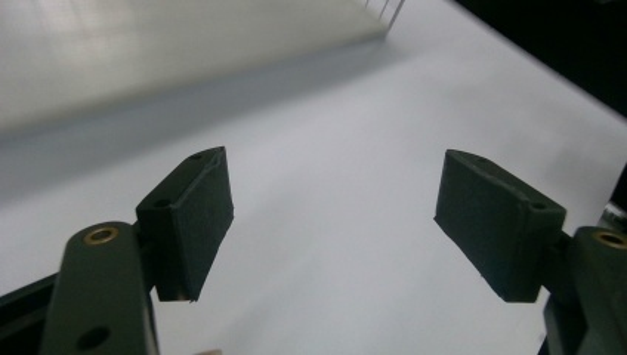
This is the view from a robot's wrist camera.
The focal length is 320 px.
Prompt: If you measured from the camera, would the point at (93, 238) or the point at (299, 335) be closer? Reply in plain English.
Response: Comparing the point at (93, 238) with the point at (299, 335), the nearer to the camera is the point at (93, 238).

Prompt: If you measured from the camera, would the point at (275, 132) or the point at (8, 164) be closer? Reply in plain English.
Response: Comparing the point at (275, 132) with the point at (8, 164), the nearer to the camera is the point at (8, 164).

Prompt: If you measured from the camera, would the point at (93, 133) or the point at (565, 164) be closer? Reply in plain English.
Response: Comparing the point at (93, 133) with the point at (565, 164), the nearer to the camera is the point at (93, 133).

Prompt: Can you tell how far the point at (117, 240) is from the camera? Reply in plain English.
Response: From the look of it, the point at (117, 240) is 0.068 metres from the camera.

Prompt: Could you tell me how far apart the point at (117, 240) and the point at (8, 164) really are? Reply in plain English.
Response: Between the point at (117, 240) and the point at (8, 164), the distance is 0.163 metres.

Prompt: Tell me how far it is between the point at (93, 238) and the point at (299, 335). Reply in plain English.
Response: The point at (93, 238) and the point at (299, 335) sit about 0.122 metres from each other.

